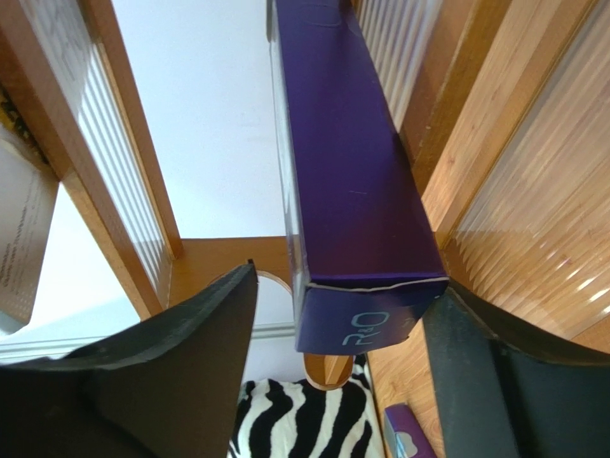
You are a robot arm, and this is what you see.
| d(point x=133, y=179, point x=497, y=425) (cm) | 26 |
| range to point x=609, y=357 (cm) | 7 |
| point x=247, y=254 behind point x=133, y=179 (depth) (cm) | 13 |
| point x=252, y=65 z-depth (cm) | 43 |
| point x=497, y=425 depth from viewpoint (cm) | 7 |
